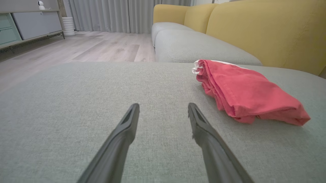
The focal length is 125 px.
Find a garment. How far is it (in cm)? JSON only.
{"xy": [244, 91], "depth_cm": 18.8}
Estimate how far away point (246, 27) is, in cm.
85.7
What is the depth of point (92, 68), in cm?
35.8
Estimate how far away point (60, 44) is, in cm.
195.7
